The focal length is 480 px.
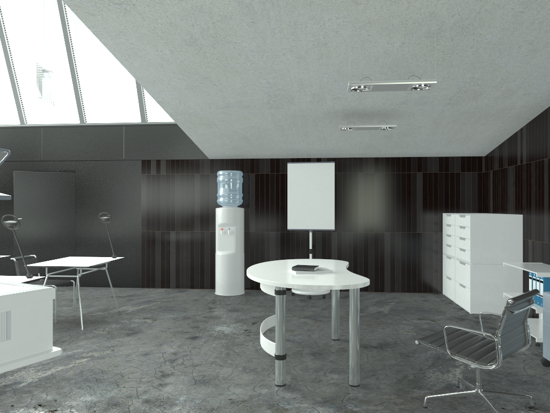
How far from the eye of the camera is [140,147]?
7.35 metres

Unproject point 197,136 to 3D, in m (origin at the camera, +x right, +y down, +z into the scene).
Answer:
(-0.99, -0.90, 6.11)

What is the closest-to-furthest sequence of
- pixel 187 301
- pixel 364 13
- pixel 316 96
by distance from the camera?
pixel 364 13
pixel 316 96
pixel 187 301

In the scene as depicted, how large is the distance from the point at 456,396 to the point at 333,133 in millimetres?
3596

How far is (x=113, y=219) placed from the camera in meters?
7.41

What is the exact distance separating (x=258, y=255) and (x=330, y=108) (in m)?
2.88

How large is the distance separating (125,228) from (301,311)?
10.6 feet

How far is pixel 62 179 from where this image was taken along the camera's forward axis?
24.6ft

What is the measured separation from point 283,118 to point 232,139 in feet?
3.47

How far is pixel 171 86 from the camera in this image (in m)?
4.57

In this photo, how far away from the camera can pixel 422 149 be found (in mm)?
6564

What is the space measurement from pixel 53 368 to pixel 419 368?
2868mm

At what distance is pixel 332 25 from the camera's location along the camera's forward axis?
345cm

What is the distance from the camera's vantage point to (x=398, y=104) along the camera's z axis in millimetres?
4925

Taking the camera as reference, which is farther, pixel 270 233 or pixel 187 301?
pixel 270 233

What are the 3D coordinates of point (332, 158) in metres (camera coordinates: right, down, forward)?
(0.85, -0.70, 7.06)

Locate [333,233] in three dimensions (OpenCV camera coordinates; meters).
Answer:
(0.86, 0.40, 7.05)

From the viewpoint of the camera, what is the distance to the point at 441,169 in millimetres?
6904

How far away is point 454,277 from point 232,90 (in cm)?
382

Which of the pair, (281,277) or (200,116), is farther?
(200,116)

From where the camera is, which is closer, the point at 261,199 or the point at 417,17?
the point at 417,17

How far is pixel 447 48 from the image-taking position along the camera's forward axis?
12.3ft

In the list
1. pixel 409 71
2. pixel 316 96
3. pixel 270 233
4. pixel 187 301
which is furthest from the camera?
pixel 270 233
